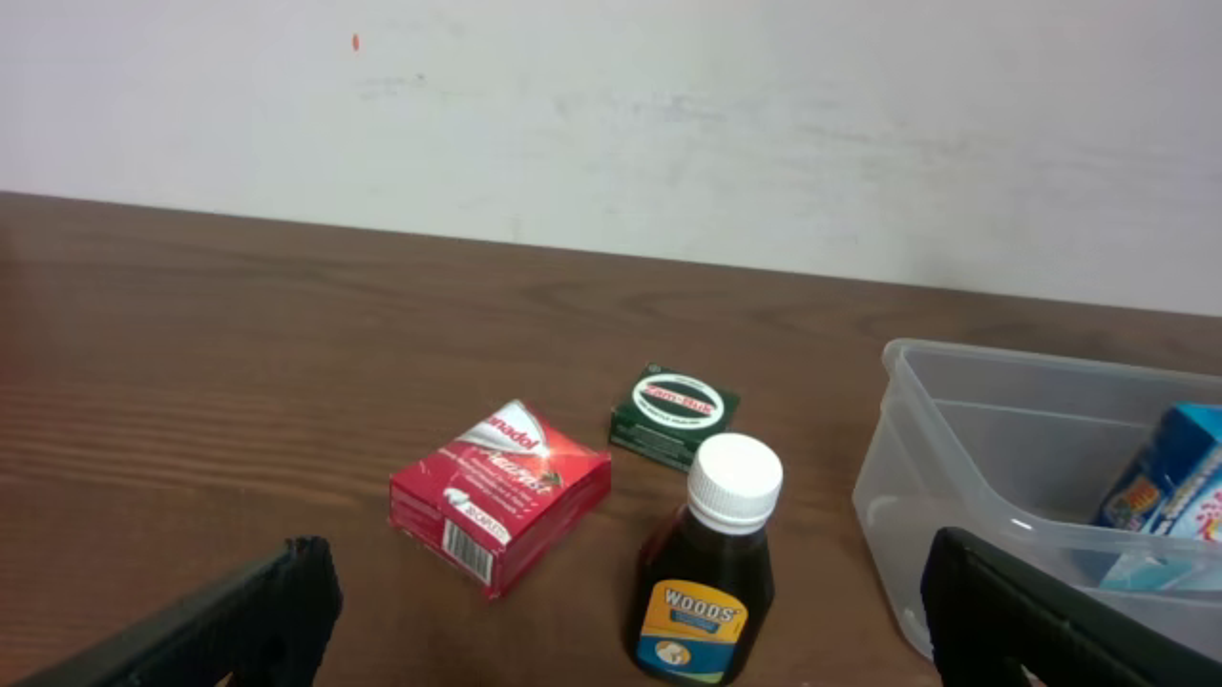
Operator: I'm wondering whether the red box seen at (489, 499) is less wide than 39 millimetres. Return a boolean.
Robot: False
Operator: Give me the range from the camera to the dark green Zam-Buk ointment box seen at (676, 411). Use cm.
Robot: About 37.0 centimetres
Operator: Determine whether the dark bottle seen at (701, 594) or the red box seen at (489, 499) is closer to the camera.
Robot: The dark bottle
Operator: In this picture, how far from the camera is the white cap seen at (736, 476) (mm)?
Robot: About 203 millimetres
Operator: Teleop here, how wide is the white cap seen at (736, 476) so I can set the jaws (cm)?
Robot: About 2.8 centimetres
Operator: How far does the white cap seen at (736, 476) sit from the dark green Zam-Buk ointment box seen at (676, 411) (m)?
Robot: About 0.167 metres
